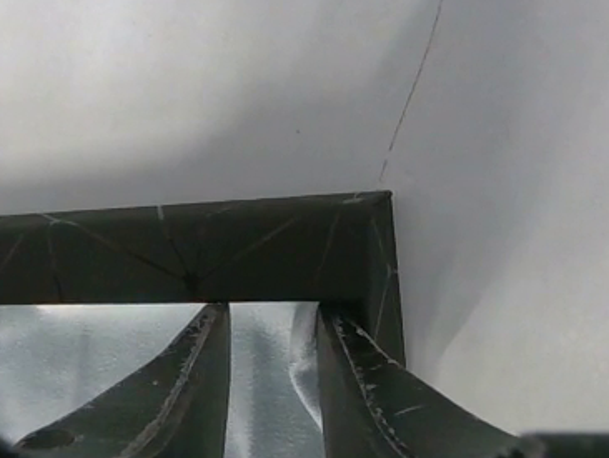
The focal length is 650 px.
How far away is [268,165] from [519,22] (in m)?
0.07

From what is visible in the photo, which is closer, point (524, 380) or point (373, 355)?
point (373, 355)

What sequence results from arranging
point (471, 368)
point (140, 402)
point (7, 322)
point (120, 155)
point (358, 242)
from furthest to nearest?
point (7, 322)
point (120, 155)
point (471, 368)
point (358, 242)
point (140, 402)

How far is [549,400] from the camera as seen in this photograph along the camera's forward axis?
0.488 ft

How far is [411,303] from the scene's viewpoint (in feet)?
0.51

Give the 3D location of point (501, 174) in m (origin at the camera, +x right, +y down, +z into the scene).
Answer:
(0.043, -0.012, 0.144)

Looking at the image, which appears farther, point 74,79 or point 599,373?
point 74,79

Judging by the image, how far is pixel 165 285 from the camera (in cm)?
14.3

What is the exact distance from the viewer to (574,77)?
0.14 m

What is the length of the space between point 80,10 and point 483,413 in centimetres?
14.5

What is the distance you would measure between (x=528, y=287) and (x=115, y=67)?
11.7cm

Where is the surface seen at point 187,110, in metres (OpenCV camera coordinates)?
(-0.030, -0.030, 0.167)

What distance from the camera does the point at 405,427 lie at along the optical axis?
8.0 cm

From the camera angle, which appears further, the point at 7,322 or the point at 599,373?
the point at 7,322

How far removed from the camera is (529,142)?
5.55 inches

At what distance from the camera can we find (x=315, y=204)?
0.14m

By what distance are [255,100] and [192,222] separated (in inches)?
1.47

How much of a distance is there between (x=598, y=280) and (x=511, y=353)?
0.98 inches

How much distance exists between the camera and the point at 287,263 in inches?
5.29

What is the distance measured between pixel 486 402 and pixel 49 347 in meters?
0.13

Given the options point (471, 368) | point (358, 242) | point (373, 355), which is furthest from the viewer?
point (471, 368)

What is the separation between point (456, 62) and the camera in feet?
0.47

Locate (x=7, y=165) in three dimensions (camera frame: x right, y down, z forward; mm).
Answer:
(-88, -19, 189)
